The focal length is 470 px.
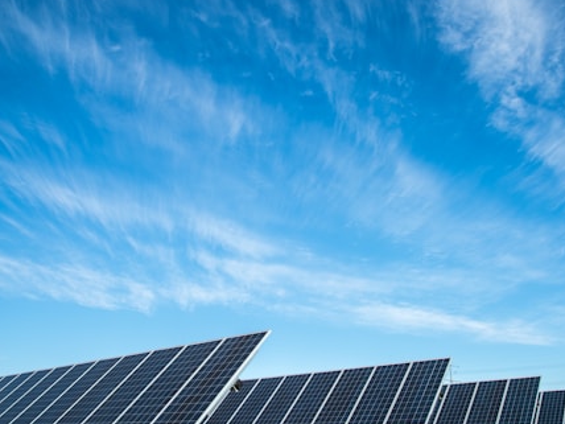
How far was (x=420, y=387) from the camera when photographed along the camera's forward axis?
954 inches

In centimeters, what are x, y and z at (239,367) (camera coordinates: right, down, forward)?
(-156, 588, 1762)

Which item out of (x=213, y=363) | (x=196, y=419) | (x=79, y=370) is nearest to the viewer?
(x=196, y=419)

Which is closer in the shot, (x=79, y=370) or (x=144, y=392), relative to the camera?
(x=144, y=392)

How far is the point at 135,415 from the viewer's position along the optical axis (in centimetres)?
1859

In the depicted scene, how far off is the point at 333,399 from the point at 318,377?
545 centimetres

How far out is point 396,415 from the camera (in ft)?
73.2

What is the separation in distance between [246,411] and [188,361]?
14.0 metres

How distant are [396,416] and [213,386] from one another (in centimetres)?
1012

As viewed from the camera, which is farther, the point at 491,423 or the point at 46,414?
the point at 491,423

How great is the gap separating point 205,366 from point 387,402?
33.4 feet

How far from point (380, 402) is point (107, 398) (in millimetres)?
13275

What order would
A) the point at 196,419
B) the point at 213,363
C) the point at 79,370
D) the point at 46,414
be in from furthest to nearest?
the point at 79,370 → the point at 46,414 → the point at 213,363 → the point at 196,419

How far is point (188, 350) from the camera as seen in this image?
22.8 metres

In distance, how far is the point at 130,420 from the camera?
18.3m

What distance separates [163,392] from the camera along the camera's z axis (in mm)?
19458

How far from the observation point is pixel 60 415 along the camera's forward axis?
22462 mm

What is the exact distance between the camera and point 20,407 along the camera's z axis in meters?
27.0

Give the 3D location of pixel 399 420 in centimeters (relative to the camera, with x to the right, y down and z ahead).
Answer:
(560, 1003, 2177)

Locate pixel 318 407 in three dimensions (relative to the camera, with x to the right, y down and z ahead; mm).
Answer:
(2098, 11162, 26275)

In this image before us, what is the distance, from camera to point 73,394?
82.0 ft

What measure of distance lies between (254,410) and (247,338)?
590 inches

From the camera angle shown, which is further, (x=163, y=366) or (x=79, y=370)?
(x=79, y=370)
